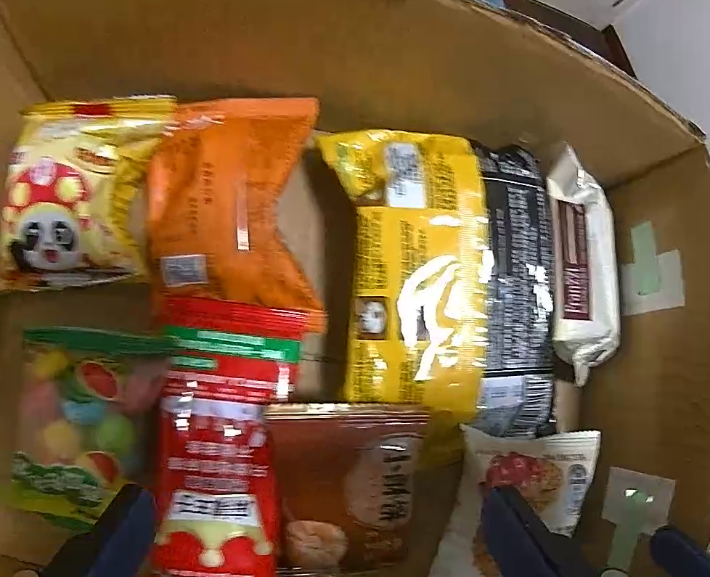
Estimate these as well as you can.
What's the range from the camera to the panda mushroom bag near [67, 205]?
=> Depth: 144 mm.
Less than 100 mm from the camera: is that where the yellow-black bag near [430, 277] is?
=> no
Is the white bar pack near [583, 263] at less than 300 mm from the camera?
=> yes
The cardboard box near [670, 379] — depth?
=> Depth: 182 mm.
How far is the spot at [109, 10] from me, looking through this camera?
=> 130 mm, roughly.
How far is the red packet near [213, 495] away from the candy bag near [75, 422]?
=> About 67 mm, straight-line.
